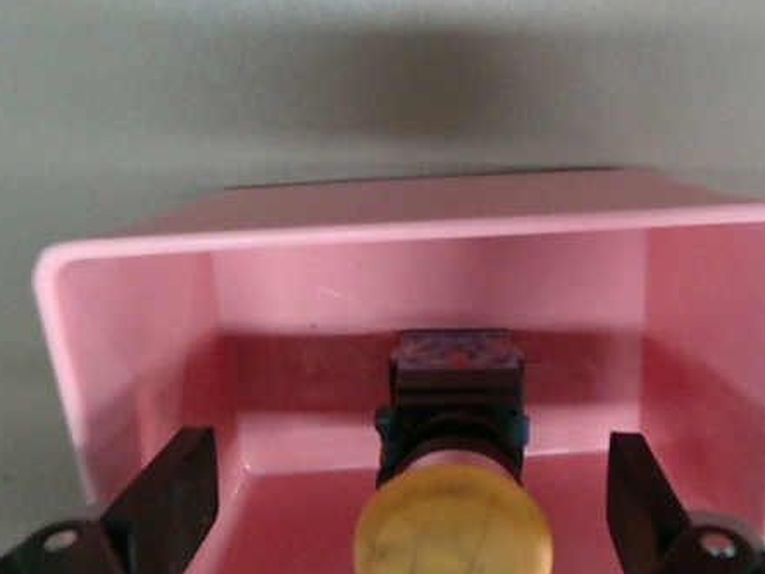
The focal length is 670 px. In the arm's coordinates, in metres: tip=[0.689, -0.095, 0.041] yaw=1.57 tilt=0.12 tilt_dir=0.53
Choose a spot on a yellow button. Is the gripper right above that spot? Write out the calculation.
Yellow button: pixel (454, 523)
Spot straight below the gripper: (418, 448)
Offset right in the image ≈ 0.006 m
Offset up in the image ≈ 0.010 m (measured parallel to the ground, though from here the point appears below the landing spot)
Image right, in the arm's axes = (cos(yaw), sin(yaw)) = (cos(1.57), sin(1.57)) = (0.001, 1.000)
Image up, in the arm's axes = (-sin(yaw), cos(yaw)) = (-1.000, 0.001)
Move = offset right * image right + offset up * image up = 0.006 * (0.001, 1.000) + 0.010 * (-1.000, 0.001) = (-0.010, 0.006) m
Goal = tip + move = (0.689, -0.095) + (-0.010, 0.006) = (0.679, -0.089) m
Length of the move = sqrt((-0.010)^2 + 0.006^2) = 0.012 m
Lined up (within 0.02 m)? 0.012 < 0.02, so yes
